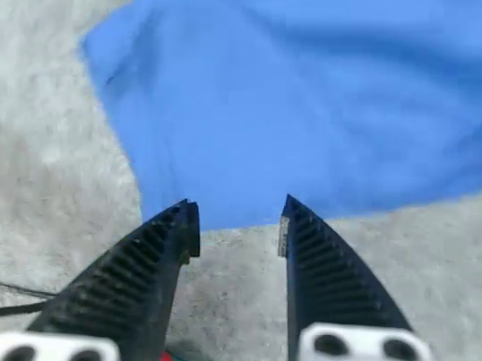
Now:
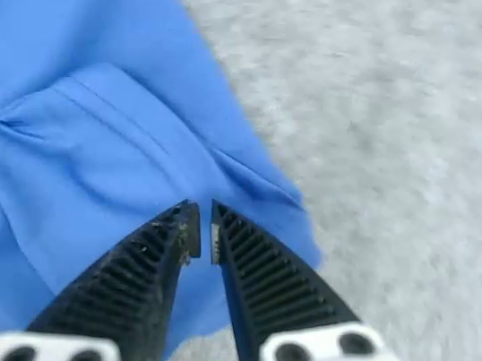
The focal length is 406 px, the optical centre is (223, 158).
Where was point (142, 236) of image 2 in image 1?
on the gripper
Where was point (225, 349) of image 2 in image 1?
out of view
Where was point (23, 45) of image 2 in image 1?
out of view
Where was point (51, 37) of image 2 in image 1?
out of view
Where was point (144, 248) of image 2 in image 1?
on the gripper
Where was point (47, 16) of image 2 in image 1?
out of view
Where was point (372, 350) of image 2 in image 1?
on the gripper
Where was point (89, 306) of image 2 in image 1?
on the gripper
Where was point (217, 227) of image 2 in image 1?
moved
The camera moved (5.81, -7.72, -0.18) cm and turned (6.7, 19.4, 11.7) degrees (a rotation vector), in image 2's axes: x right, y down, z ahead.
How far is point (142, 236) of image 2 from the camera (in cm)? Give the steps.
Same point in image 1: it moves with the camera, so can't triangulate
Estimated depth ≈ 11.2 cm
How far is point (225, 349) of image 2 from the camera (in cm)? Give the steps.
Same point in image 1: out of view, so can't triangulate
Estimated depth ≈ 21.8 cm
